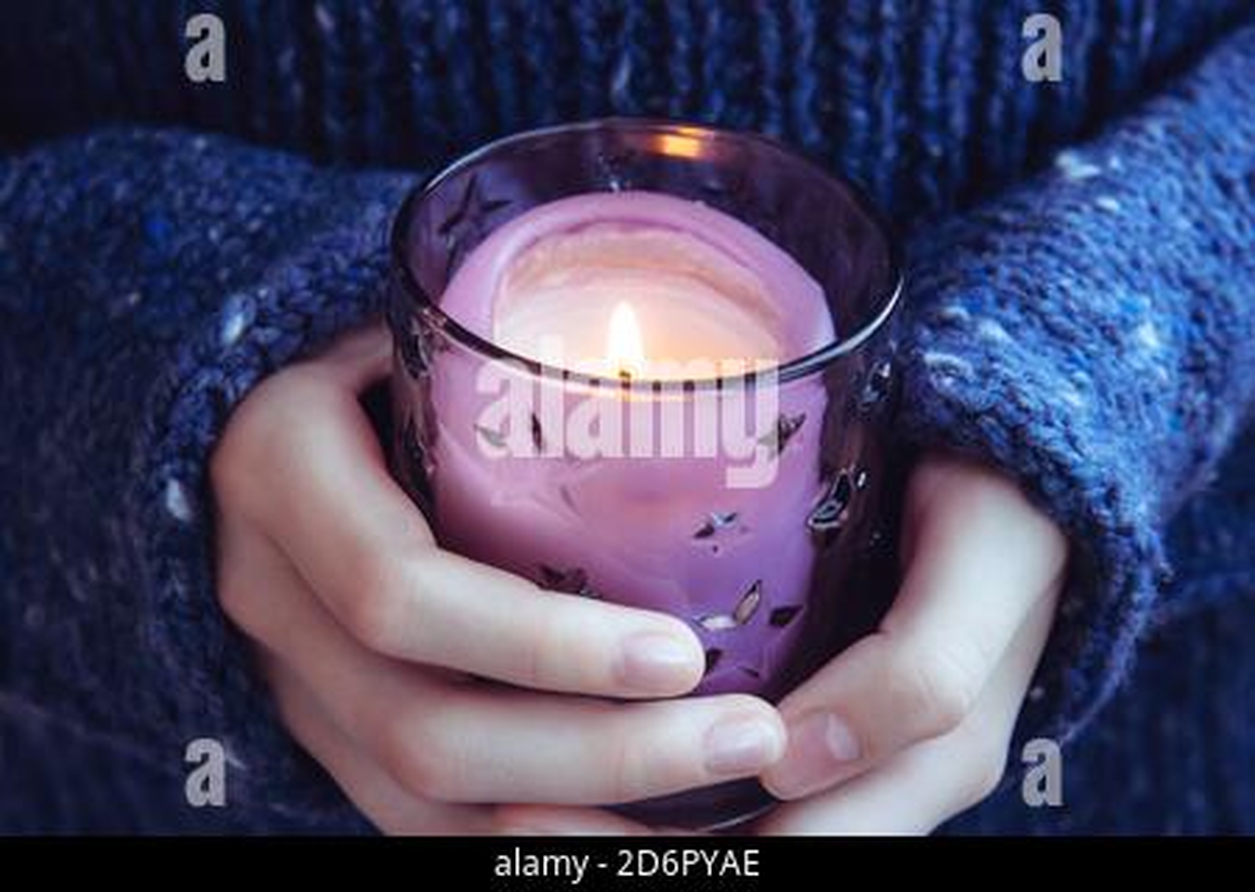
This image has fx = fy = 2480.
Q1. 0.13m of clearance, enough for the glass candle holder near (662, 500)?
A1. yes

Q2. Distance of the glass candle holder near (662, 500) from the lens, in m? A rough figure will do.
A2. 0.41m

